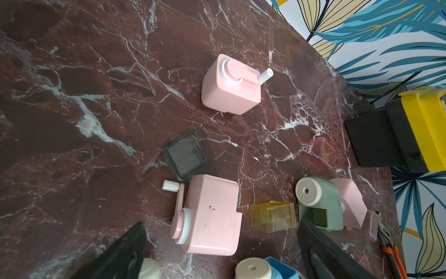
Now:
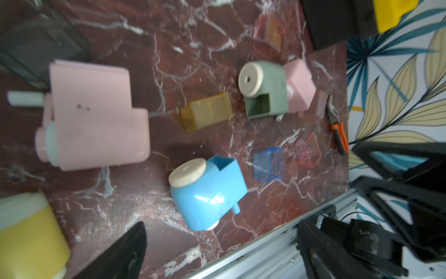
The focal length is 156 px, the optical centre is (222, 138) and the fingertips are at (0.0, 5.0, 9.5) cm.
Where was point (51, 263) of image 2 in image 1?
out of view
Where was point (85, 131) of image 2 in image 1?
[208, 226]
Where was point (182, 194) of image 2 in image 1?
out of view
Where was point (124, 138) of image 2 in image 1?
[227, 235]
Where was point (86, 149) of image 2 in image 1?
[205, 239]
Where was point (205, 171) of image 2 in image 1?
[272, 277]
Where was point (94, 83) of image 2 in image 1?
[220, 191]
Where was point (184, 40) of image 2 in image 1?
[260, 152]
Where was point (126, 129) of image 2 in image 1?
[229, 228]
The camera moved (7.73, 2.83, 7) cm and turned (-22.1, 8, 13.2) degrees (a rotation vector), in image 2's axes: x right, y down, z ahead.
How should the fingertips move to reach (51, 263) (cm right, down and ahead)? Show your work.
Match in image 1: out of view, so can't triangulate
Depth by eye ≈ 12.4 cm
Right of the camera ≈ -13.6 cm
Down from the camera ≈ 9.3 cm
Offset = (right, down, depth) - fingertips = (-13.6, 9.3, 12.4) - (0.0, 5.0, 9.5) = (-13.6, 4.3, 2.9) cm
Is that point where the fingertips would close? no
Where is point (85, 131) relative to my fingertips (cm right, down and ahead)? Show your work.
Match in image 1: (208, 226)
Lens distortion: small
Corrected for the turn = (208, 226) rotated by (22.1, -8, -13.2) degrees = (201, 162)
Disparity in x = 201 - 85 = 116 px
Pixels from centre = 201 - 222 = -21 px
Depth = (focal length × move right - pixels from centre × move ahead) / disparity = (156 × 7.73 - (-21) × 7) / 116 = (1205.88 - (-147)) / 116 = 1352.88 / 116 = 11.7 cm
Right of the camera = (x - centre x) × depth / focal length = (85 - 222) × 11.7 / 156 = -10.3 cm
Down from the camera = (y - centre y) × depth / focal length = (131 - 138) × 11.7 / 156 = -0.5 cm
Offset = (right, down, depth) - fingertips = (-10.3, -0.5, 11.7) - (0.0, 5.0, 9.5) = (-10.3, -5.5, 2.2) cm
Is that point where the fingertips would close? no
